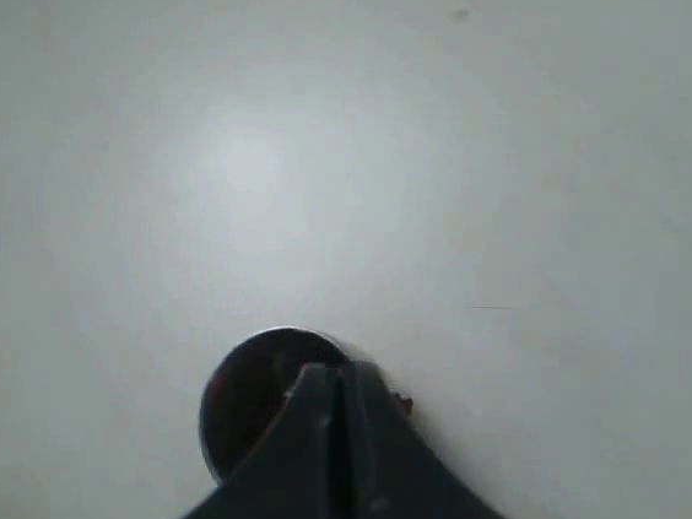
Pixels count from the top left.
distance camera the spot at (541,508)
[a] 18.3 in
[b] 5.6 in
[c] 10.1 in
[c]

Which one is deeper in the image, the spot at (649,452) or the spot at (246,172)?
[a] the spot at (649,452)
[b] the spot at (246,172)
[b]

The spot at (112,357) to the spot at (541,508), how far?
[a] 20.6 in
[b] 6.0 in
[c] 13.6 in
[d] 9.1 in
[d]

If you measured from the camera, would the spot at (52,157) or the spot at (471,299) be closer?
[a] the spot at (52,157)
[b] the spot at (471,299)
[b]

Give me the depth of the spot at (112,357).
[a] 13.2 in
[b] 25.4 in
[a]

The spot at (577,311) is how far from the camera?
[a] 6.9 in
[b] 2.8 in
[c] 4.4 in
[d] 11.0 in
[d]

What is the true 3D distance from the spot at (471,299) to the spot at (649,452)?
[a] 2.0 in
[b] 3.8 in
[b]

